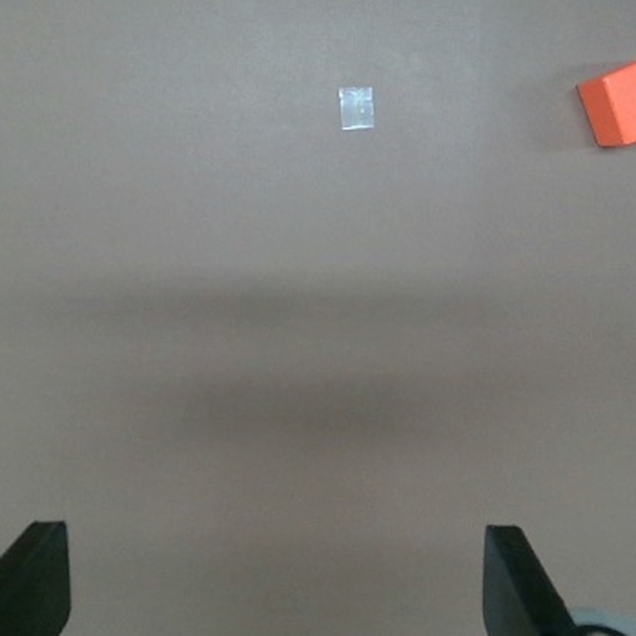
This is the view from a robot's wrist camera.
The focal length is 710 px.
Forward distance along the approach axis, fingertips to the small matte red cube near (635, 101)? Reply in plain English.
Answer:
In the pointing direction, the distance still to close between the jaws and the small matte red cube near (635, 101) is 317mm.
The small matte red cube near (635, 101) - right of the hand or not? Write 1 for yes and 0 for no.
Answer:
1
